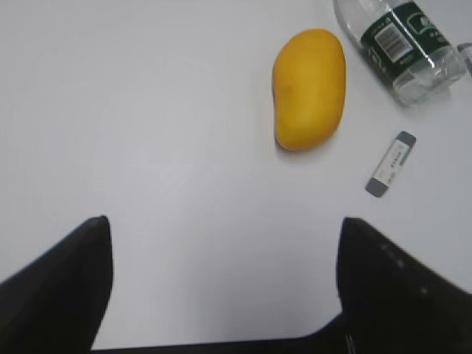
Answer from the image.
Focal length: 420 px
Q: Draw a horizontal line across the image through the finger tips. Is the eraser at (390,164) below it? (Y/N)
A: N
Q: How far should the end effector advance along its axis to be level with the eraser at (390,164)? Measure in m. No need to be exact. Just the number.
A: 0.24
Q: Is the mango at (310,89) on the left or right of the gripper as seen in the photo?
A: right
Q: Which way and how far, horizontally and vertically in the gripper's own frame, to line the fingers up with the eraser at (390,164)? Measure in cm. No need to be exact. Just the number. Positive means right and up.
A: 15, -8
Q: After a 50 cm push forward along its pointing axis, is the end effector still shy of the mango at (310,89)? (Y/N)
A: N
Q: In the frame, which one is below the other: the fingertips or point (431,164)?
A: the fingertips
